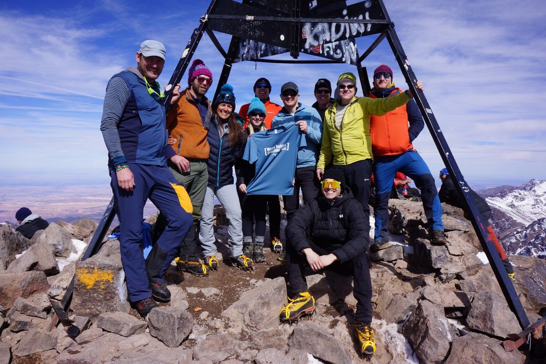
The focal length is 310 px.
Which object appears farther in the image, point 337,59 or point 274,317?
point 337,59

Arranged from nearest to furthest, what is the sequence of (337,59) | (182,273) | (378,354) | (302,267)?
(378,354) < (302,267) < (182,273) < (337,59)

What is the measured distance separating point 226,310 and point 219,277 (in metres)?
1.05

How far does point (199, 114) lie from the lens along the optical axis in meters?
4.71

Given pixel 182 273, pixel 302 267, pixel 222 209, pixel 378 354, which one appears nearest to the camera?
pixel 378 354

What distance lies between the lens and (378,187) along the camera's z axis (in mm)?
5176

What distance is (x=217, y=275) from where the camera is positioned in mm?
4996

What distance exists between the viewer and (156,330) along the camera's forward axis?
3.39 meters

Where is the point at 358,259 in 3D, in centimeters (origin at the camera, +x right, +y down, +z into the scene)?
(103, 93, 379)

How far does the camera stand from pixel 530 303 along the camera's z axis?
14.2 ft

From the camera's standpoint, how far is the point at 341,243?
4.17 metres

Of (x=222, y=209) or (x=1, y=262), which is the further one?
(x=222, y=209)

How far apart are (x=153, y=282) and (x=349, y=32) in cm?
458

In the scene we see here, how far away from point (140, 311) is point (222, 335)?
103 centimetres

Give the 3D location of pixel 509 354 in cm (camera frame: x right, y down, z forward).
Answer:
(222, 162, 295)

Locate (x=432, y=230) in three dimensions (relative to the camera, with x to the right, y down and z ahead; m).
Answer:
(2.65, 0.80, 5.20)

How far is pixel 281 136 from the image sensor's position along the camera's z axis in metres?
5.35

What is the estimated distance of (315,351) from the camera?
10.7 feet

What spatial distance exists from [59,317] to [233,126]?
337 cm

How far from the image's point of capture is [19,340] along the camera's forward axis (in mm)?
3492

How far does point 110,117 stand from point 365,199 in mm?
3582

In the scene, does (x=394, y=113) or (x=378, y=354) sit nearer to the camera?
(x=378, y=354)

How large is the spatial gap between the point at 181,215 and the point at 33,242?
16.3 ft
